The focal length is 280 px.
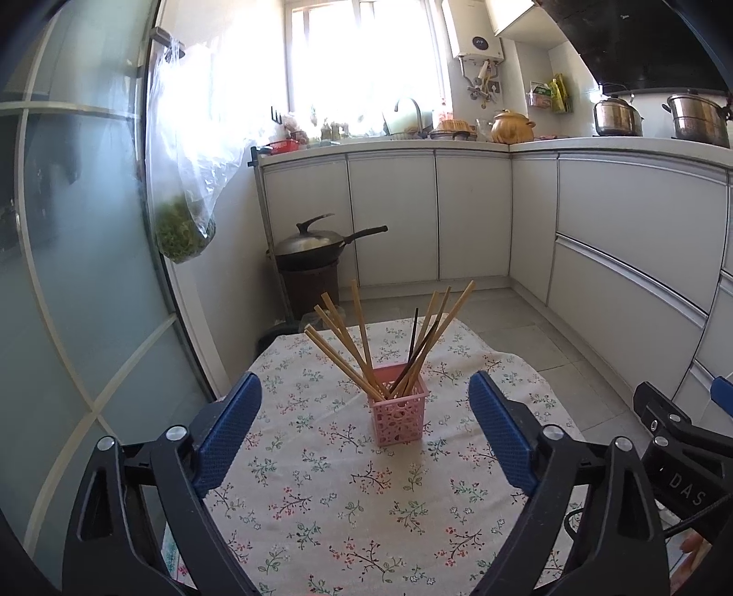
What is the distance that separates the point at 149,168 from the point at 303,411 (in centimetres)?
46.7

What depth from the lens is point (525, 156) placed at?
1016 mm

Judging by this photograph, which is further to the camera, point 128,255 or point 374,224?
point 374,224

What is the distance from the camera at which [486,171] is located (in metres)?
1.179

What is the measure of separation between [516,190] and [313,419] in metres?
1.331

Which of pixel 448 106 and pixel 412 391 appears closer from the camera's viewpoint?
pixel 412 391

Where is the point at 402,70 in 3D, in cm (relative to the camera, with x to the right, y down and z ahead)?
(25.3, -158.0, 146.3)

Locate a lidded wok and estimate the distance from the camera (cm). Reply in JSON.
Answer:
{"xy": [316, 242], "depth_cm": 106.0}

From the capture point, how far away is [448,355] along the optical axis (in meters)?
0.548

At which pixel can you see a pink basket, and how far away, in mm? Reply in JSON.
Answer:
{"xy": [397, 416], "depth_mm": 358}

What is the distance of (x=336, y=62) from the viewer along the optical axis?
4.748ft

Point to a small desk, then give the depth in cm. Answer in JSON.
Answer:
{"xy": [320, 513], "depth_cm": 27.7}

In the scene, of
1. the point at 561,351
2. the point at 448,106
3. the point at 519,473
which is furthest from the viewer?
the point at 448,106

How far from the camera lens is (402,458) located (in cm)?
35.3

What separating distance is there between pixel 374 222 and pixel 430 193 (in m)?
0.298

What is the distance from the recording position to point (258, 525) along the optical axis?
0.254 m

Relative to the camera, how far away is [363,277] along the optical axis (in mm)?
1410

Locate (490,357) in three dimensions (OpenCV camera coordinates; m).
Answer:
(0.254, 0.119, 0.531)

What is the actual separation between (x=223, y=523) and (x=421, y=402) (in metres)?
0.322

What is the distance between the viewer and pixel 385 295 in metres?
1.458
